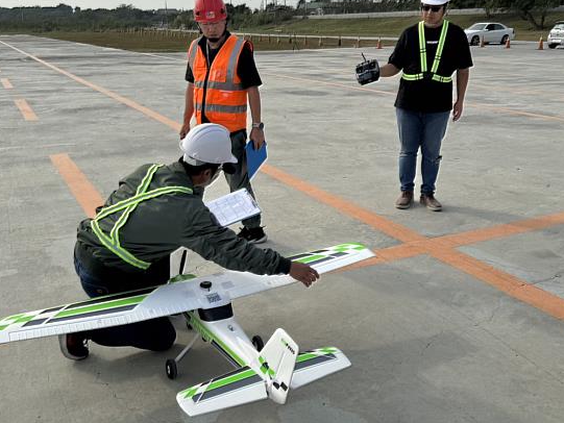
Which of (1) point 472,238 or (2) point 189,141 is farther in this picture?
(1) point 472,238

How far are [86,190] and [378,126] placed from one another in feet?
16.4

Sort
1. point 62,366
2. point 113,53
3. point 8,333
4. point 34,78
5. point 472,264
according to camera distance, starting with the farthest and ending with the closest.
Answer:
point 113,53, point 34,78, point 472,264, point 62,366, point 8,333

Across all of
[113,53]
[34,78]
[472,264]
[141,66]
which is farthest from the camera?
[113,53]

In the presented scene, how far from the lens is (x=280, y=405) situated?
8.64 feet

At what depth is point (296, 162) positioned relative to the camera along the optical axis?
22.5 feet

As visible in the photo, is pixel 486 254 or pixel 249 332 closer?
pixel 249 332

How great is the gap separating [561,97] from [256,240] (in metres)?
10.3

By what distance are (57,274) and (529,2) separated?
202ft

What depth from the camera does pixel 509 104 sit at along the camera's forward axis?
11.2 metres

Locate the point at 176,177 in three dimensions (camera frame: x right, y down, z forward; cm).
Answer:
(-50, -16, 266)

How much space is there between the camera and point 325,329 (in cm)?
326

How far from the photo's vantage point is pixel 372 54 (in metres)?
25.7

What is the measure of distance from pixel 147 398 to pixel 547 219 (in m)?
3.82

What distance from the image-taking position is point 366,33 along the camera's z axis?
176 feet

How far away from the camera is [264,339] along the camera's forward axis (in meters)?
3.16

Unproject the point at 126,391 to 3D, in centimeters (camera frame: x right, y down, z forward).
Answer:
(-75, 87, 271)

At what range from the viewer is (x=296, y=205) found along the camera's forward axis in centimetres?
531

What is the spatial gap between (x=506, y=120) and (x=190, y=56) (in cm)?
691

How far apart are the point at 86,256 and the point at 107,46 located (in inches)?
1446

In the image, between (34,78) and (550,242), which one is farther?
(34,78)

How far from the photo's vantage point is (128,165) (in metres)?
6.61

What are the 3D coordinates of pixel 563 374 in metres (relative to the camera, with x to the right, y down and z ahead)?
(1.40, 0.81, 2.82)
